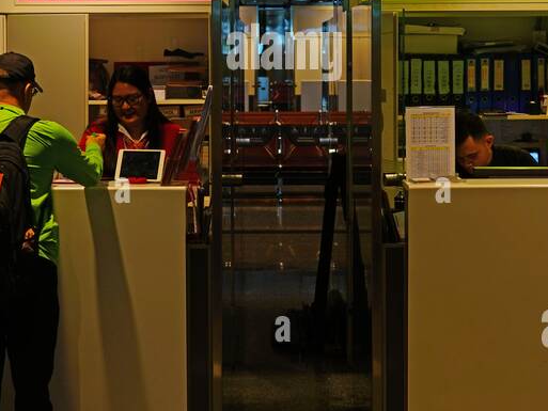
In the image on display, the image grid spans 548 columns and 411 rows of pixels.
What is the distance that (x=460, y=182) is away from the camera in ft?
13.6

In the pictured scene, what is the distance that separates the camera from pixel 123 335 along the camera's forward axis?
416 cm

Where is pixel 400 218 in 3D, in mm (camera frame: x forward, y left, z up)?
(4369, -521, -50)

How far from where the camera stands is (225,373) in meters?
5.79

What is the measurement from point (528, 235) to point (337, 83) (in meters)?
9.10

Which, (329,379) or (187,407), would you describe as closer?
(187,407)

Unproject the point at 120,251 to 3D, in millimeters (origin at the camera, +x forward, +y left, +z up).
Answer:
(4121, 596, -175)

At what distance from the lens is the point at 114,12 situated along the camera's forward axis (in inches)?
239

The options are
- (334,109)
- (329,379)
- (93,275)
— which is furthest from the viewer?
(334,109)

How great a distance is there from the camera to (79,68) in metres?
6.20

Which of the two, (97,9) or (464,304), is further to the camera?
(97,9)

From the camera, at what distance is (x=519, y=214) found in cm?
407

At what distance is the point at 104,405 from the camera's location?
13.7 feet

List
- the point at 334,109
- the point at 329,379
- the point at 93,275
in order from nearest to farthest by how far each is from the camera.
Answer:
the point at 93,275
the point at 329,379
the point at 334,109

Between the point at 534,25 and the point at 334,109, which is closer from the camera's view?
the point at 534,25

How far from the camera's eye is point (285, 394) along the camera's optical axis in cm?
536

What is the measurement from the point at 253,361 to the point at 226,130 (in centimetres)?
266

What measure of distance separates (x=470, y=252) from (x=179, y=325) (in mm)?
1163

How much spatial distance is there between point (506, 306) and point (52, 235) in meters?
1.75

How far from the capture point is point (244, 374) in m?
5.77

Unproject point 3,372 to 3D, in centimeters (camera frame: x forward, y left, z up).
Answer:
(411, 103, -63)

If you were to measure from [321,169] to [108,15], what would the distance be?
21.7ft

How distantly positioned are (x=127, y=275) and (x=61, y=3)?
252cm
